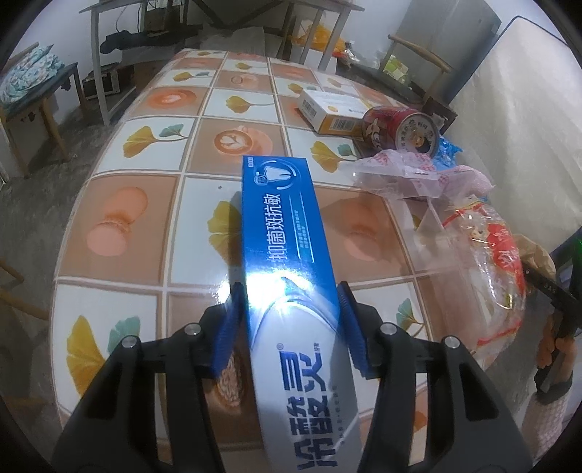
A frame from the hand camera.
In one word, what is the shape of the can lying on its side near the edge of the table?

Cylindrical

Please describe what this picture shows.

A dark gripper holds a long packet above a tiled table, with wrappers, a can and a small box lying along the right side.

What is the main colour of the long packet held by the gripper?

The packet is mainly blue.

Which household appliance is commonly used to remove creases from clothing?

An iron

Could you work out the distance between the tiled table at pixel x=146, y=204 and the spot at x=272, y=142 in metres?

0.14 m.

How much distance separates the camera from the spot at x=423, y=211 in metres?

0.24 m.

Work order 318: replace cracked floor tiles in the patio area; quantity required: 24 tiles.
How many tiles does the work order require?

The work order requires 24 tiles.

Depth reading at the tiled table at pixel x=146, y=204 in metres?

0.15 m.

